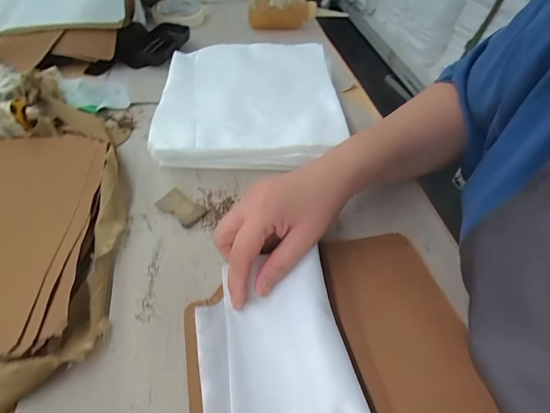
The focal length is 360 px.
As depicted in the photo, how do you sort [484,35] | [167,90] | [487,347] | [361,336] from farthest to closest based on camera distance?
[484,35], [167,90], [361,336], [487,347]

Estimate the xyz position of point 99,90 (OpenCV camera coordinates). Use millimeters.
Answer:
(-236, -155, 474)

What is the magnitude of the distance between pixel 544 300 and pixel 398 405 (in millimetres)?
132

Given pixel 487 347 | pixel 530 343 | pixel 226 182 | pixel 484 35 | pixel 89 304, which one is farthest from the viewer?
pixel 484 35

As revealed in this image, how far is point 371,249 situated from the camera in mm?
345

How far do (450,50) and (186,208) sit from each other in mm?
1933

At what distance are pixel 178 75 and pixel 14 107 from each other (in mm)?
189

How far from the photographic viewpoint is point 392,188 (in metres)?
0.387

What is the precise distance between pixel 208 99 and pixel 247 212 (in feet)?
0.662

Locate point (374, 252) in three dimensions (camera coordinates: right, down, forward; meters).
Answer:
(0.093, 0.044, 0.342)

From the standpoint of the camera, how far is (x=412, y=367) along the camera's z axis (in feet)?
0.959

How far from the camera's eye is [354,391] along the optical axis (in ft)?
0.792

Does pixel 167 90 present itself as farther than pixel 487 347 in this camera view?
Yes

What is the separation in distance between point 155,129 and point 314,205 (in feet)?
0.662

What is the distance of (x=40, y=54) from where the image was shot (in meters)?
0.499

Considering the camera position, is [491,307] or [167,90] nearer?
[491,307]

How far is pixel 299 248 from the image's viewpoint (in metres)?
0.292

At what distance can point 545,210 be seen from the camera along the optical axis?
221mm

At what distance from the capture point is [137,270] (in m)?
0.310

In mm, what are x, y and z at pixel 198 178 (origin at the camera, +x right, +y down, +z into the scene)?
(-85, -31, 393)

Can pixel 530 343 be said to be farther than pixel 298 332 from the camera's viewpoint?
No

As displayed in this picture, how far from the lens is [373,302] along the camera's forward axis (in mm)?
320

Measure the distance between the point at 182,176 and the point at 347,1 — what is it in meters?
2.656
